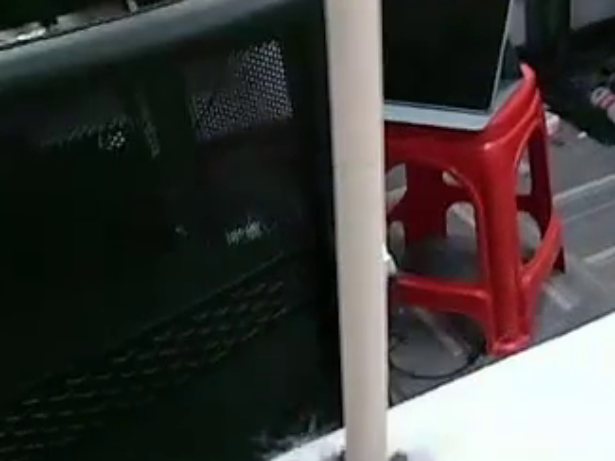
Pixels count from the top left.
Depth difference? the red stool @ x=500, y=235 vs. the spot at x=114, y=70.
The gap is 22.5 inches.
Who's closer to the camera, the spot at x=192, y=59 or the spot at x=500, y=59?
Pretty sure it's the spot at x=192, y=59.
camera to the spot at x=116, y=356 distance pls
That's 22.8 inches.
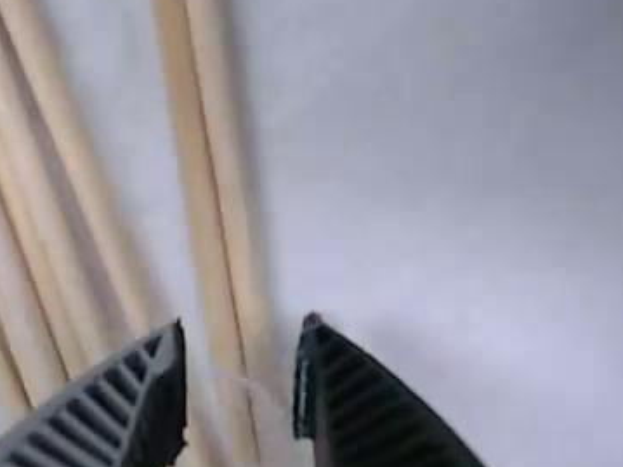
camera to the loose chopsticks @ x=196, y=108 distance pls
That's 5.3 inches.
